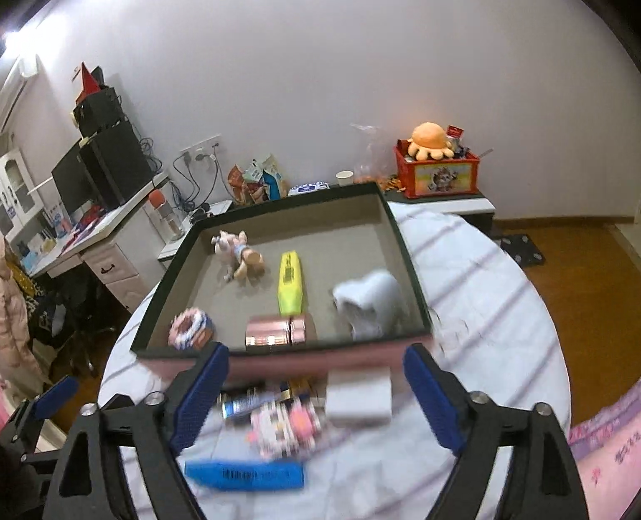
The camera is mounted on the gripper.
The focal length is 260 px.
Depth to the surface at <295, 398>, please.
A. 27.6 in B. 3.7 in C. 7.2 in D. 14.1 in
C
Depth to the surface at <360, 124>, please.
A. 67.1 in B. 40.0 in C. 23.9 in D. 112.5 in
B
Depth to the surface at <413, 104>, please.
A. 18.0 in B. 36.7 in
B
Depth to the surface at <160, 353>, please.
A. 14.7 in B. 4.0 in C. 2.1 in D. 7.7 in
D
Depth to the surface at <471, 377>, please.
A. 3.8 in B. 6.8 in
B
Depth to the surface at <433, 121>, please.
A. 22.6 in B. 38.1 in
B
